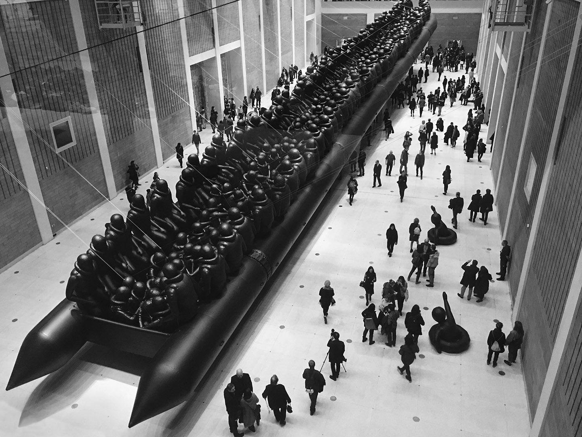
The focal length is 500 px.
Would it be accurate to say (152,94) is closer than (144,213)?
No

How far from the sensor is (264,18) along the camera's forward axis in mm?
26953

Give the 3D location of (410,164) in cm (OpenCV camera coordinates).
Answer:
(412, -188, 1720)

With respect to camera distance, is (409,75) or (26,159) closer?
(26,159)

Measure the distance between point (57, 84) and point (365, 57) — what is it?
15870mm

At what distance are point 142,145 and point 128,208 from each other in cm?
272

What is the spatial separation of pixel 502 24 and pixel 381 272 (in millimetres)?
6241

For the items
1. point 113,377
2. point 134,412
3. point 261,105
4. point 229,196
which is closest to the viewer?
point 134,412

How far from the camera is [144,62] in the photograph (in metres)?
15.9

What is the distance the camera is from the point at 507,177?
1255 centimetres

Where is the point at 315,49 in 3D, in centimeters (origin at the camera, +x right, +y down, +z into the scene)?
(193, -1313, 3869)

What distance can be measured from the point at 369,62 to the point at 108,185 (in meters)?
11.6

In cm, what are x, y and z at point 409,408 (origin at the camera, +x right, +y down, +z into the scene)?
(181, 291, 765)

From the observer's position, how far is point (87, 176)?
13.6 m

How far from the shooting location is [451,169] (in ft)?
54.5

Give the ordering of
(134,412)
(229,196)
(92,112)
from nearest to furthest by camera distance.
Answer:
(134,412) < (229,196) < (92,112)

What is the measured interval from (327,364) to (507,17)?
37.3 ft

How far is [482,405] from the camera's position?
7652 millimetres

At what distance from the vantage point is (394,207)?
46.2ft

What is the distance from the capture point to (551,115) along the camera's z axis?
834cm

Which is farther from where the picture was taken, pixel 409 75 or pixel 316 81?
pixel 409 75

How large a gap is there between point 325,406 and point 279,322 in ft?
7.26

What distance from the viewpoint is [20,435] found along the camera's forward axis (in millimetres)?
7277
